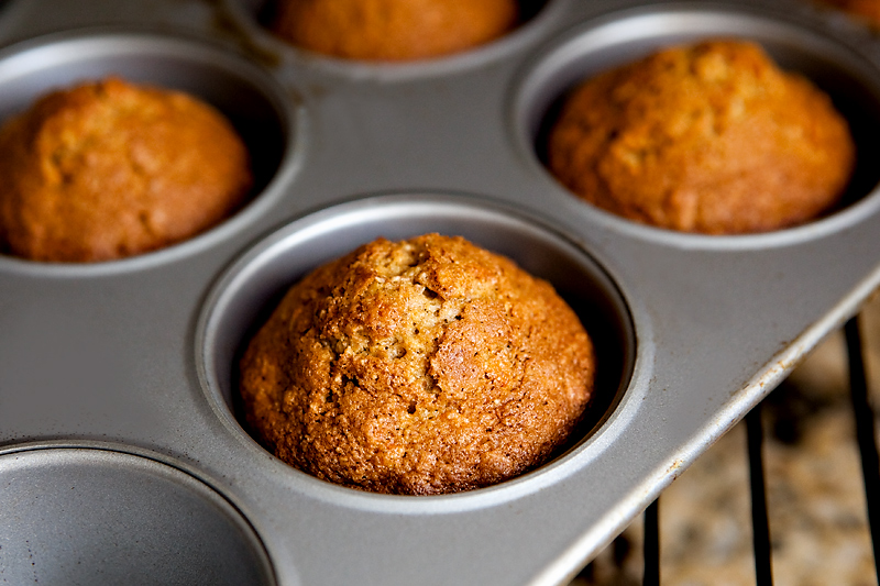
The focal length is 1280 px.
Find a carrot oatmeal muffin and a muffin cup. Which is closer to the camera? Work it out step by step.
Carrot oatmeal muffin: at (418, 369), depth ≈ 19.4 cm
Muffin cup: at (400, 223), depth ≈ 22.8 cm
Comparison: 19.4 < 22.8
Closer to the camera: carrot oatmeal muffin
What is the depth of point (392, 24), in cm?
26.6
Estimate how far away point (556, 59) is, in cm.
26.3
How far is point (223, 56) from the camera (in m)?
0.265
